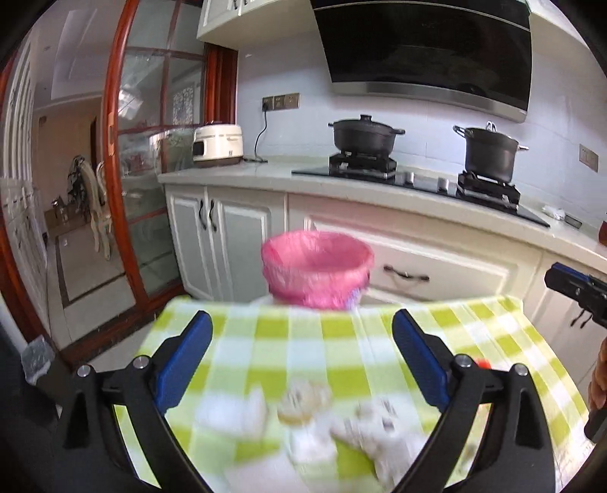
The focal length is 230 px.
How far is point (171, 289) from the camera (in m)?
1.33
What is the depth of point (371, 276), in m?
0.63
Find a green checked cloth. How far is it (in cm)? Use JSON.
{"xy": [266, 346], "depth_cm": 34.3}
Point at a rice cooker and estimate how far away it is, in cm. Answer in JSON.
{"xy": [218, 142], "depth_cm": 104.4}
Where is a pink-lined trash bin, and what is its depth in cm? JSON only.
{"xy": [319, 264], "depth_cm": 63.9}
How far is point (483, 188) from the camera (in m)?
0.54
